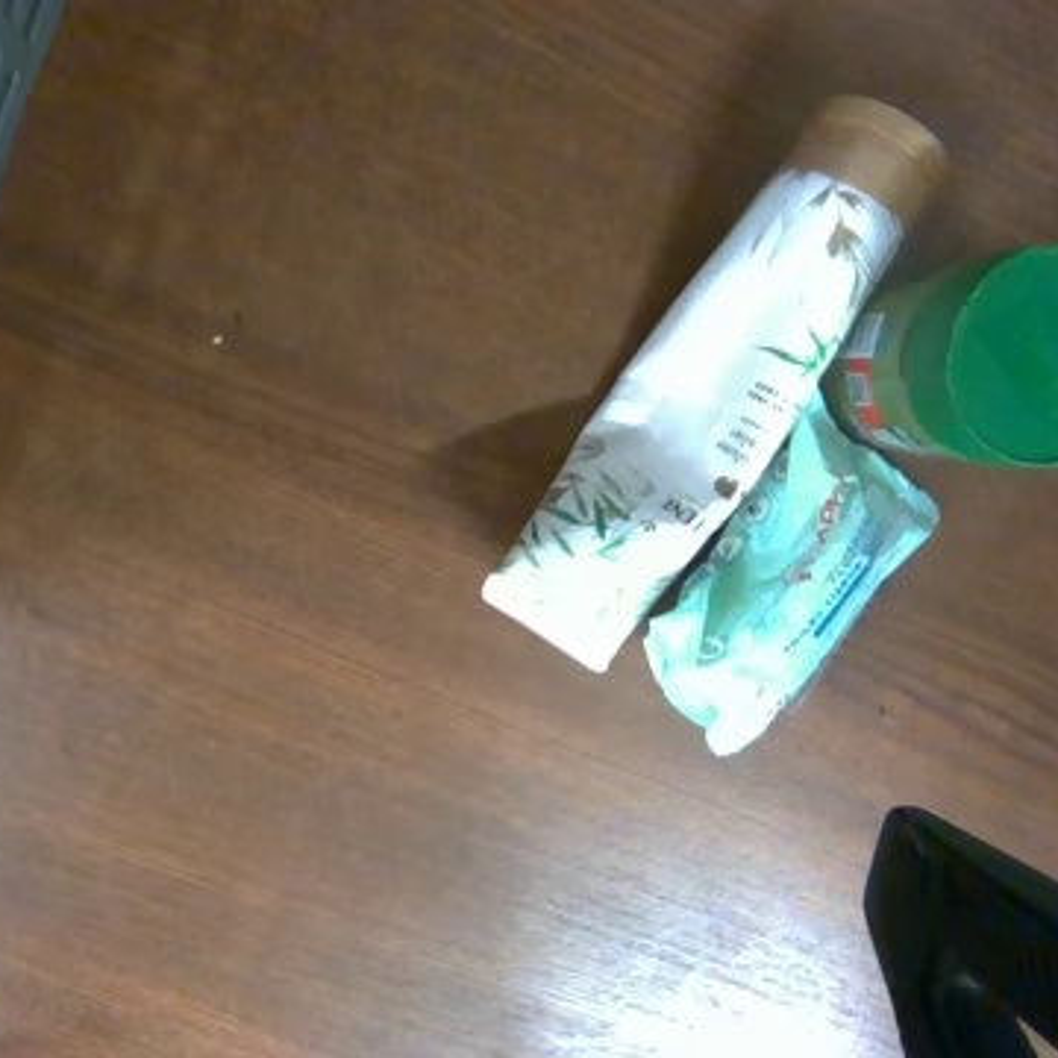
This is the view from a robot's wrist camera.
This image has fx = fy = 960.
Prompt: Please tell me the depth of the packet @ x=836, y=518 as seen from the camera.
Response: 32.4cm.

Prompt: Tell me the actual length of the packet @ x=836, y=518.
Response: 11.8cm.

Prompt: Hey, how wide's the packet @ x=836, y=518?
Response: 5.8cm.

